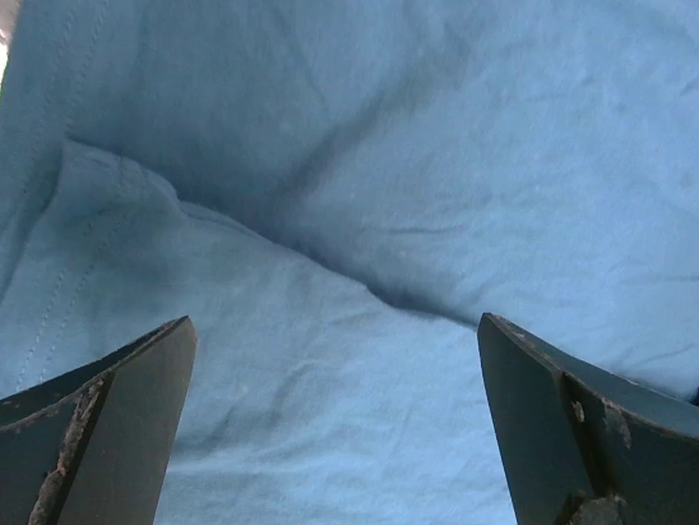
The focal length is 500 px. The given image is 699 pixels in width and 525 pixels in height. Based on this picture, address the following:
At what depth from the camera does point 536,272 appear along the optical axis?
241mm

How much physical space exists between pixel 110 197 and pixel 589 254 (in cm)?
22.2

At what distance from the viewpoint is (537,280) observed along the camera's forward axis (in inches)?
9.56

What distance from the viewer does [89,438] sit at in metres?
0.09

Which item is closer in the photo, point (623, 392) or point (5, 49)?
point (623, 392)

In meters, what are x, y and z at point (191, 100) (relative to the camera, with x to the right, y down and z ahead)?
(-0.048, -0.049, 0.151)

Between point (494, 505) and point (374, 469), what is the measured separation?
100 mm

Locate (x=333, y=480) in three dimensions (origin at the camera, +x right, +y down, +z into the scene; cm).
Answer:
(-0.7, 9.9, 22.5)

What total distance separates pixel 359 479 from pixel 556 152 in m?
0.17

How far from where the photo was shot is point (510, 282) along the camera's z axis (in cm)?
23.5

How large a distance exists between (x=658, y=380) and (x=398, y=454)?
20.1cm

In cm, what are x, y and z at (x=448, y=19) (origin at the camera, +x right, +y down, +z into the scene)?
(3.5, -8.7, 17.9)

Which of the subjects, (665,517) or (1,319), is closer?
(665,517)

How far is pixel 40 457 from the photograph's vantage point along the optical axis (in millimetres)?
73

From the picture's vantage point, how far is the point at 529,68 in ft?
0.66

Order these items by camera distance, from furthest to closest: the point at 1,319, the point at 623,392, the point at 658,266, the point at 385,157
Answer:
the point at 658,266 > the point at 385,157 > the point at 1,319 > the point at 623,392

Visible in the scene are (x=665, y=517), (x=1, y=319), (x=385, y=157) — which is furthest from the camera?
(x=385, y=157)

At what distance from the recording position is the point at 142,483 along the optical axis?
0.361 feet

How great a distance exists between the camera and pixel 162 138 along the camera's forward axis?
0.15 meters

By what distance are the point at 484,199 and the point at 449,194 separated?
18 millimetres

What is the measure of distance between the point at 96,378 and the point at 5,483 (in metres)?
0.03

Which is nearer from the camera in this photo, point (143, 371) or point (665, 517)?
point (665, 517)

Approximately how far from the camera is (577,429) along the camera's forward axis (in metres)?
0.09
